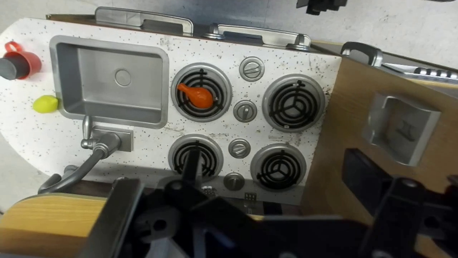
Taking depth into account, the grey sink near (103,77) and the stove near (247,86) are 13.9 inches apart.
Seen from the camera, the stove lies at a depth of 22.2 inches.
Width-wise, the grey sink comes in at 9.8 inches.
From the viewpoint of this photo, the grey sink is 25.2 inches away.
